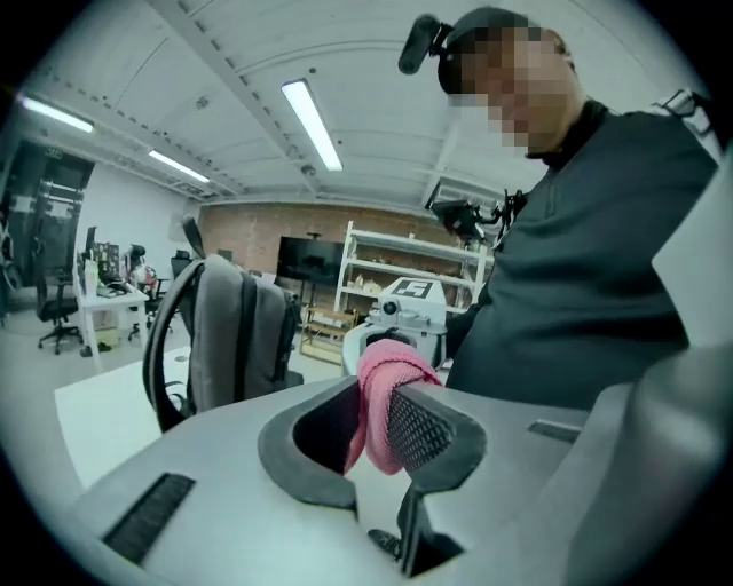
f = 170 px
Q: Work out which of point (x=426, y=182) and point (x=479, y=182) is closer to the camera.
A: point (x=479, y=182)
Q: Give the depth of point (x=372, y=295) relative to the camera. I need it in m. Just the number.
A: 2.56
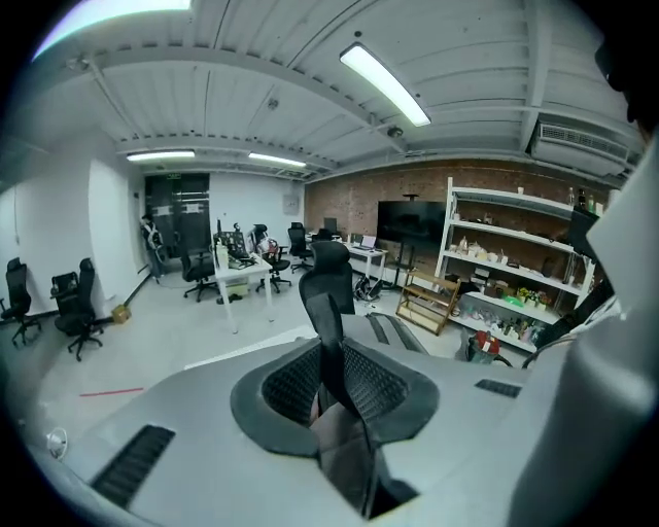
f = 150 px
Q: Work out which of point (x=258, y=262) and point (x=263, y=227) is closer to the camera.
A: point (x=258, y=262)
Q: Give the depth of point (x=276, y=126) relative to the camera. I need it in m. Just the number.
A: 2.11
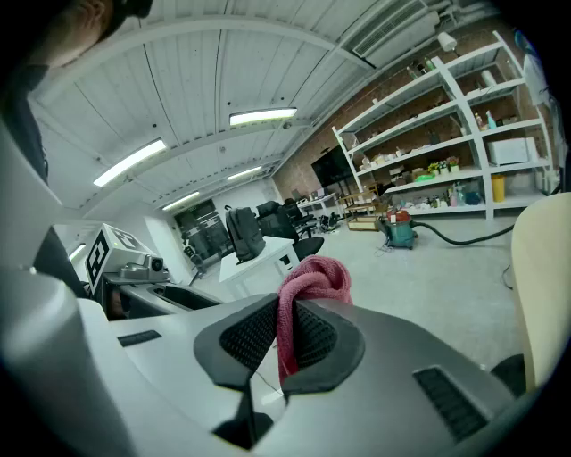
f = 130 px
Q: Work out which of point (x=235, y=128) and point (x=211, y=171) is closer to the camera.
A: point (x=235, y=128)
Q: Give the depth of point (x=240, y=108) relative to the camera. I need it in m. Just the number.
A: 1.88
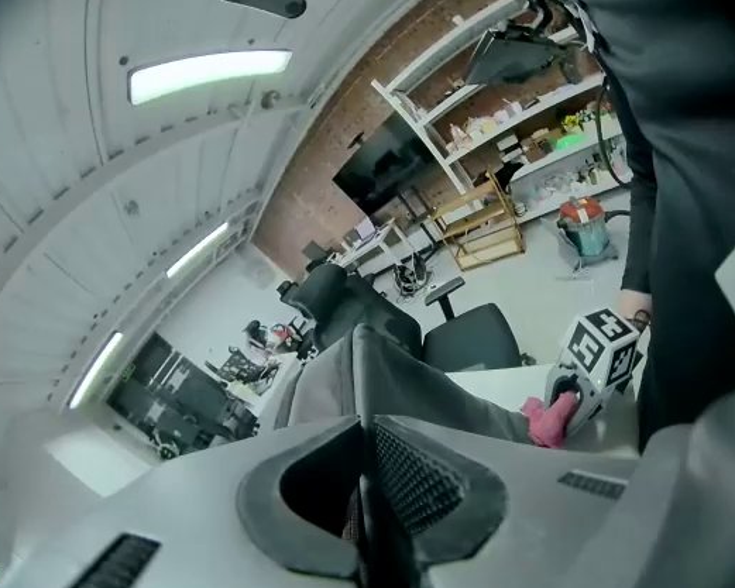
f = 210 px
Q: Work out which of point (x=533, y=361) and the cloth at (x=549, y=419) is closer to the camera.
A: cloth at (x=549, y=419)
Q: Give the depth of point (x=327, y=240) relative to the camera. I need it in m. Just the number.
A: 4.09
